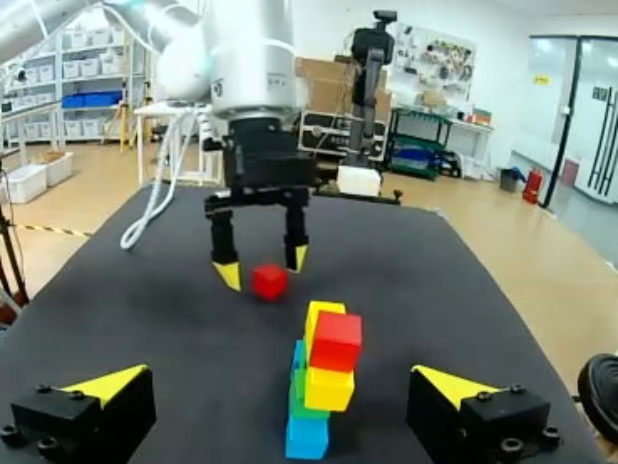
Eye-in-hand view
Is the red cube at pixel (337, 335) narrower than 2 centimeters or not? no
If the yellow cube at pixel (329, 389) marks the destination, how far should the red cube at pixel (337, 335) travel left/right, up/down and forward/back as the camera sees it? (Unit: centimetres) Use signs: + is right and up and forward. [-0.4, -3.9, +0.4]
